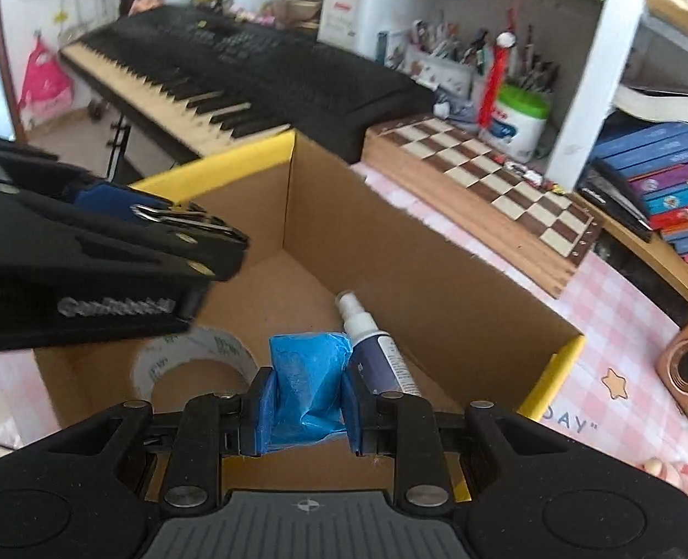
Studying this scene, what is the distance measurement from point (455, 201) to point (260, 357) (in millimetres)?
267

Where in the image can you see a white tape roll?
(195, 360)

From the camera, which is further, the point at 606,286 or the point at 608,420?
the point at 606,286

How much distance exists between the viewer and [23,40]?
1406mm

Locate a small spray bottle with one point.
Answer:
(373,343)

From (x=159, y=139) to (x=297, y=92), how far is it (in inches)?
8.13

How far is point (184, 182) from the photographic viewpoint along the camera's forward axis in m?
0.239

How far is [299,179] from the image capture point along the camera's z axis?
0.304m

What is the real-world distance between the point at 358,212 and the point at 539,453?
221 mm

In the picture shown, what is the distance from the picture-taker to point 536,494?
5.4 centimetres

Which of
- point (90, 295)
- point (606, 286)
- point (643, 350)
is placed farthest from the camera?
point (606, 286)

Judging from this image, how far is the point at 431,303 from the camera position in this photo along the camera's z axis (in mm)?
260

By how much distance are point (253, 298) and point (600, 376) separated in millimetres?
326

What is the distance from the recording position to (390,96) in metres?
0.533

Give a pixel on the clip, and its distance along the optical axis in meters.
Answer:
[167,217], 0.154 meters

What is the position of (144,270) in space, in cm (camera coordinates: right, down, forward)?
(-4.4, -0.2, 8.2)

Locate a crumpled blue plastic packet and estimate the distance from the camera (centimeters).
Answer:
[308, 382], 13.3 centimeters

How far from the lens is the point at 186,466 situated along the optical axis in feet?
0.203

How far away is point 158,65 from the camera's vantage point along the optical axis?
2.092ft

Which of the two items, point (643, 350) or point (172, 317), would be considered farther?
point (643, 350)

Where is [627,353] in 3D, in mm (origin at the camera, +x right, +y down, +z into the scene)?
(301, 76, 351)

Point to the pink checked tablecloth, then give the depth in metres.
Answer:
[612, 332], 0.368 metres
